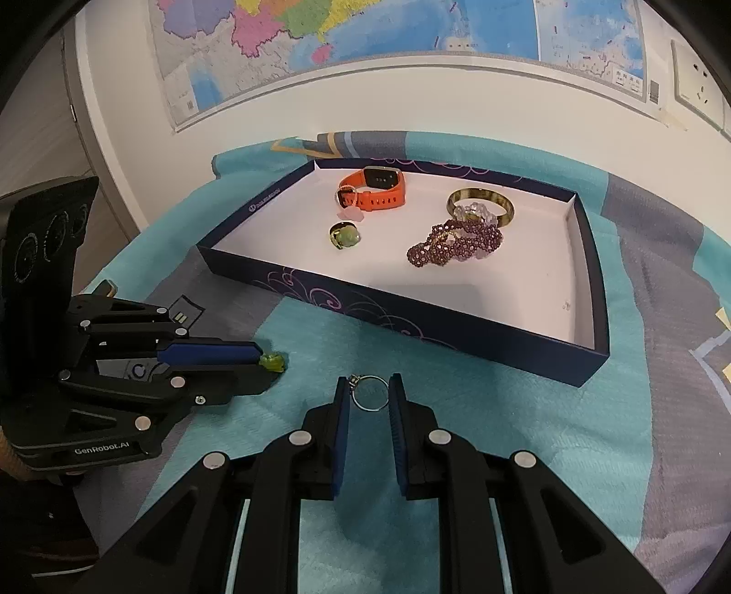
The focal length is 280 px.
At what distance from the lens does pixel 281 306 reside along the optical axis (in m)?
0.185

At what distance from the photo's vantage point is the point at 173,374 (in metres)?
0.102

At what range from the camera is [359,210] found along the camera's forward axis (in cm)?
23.7

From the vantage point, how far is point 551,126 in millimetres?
210

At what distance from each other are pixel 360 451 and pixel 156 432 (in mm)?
89

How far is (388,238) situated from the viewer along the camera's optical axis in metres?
0.215

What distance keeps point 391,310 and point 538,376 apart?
8.7cm

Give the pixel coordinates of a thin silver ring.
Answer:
(369,393)

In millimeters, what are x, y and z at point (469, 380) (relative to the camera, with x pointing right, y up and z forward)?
(51, -32, 131)

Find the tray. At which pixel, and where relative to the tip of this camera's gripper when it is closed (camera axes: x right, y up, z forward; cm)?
[402, 327], offset (1.8, 3.0, 2.0)

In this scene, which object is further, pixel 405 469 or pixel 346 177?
pixel 346 177

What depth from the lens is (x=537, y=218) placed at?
0.212m

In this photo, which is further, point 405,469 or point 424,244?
point 424,244

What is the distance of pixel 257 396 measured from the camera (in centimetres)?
14.2

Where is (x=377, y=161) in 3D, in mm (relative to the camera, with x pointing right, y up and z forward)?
(11, 167, 270)

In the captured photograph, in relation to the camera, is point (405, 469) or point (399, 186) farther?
point (399, 186)

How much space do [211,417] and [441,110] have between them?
14.93 inches

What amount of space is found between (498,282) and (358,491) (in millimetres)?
148

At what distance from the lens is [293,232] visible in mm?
243
